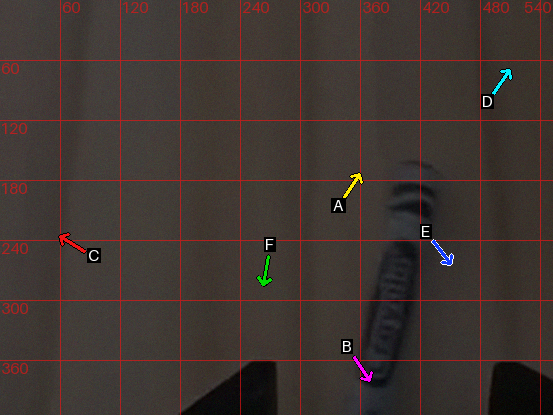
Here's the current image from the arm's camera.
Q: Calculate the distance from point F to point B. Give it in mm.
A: 30mm.
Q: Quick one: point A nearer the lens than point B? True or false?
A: False.
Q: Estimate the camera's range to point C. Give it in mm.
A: 154mm.
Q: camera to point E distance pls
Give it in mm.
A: 134mm.
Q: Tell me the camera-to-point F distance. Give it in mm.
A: 141mm.
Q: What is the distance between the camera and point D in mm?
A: 147mm.
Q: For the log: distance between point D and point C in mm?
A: 104mm.
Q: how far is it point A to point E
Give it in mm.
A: 27mm.
